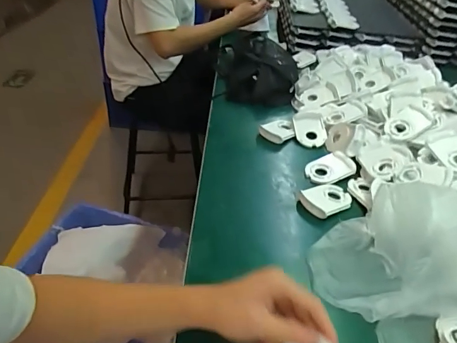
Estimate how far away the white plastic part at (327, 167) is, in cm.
65.3
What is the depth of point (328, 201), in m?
0.589
